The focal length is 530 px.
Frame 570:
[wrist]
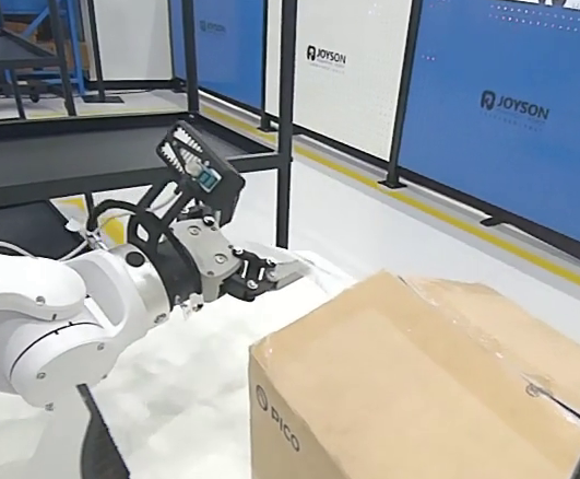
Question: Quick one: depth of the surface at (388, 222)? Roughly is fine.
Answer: 9 ft

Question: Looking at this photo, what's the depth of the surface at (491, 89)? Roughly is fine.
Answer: 9 ft

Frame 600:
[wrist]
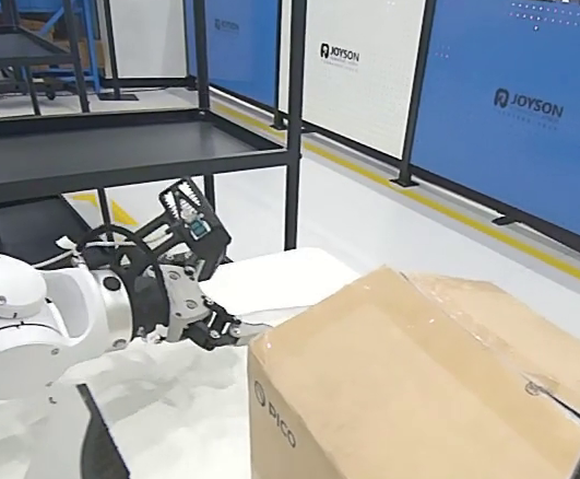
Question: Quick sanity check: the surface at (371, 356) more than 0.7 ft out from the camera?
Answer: Yes

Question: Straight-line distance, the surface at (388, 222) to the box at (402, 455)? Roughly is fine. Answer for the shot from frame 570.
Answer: 8 ft

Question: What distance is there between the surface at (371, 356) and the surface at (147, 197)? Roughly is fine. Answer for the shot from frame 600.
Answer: 8 ft

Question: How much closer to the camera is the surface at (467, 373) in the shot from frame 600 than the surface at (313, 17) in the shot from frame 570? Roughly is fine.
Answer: 11 ft

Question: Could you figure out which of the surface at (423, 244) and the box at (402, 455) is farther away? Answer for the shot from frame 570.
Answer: The surface at (423, 244)

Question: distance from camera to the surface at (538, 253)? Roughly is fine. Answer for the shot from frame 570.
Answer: 8 ft

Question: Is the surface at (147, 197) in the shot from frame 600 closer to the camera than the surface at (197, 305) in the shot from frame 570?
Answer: No

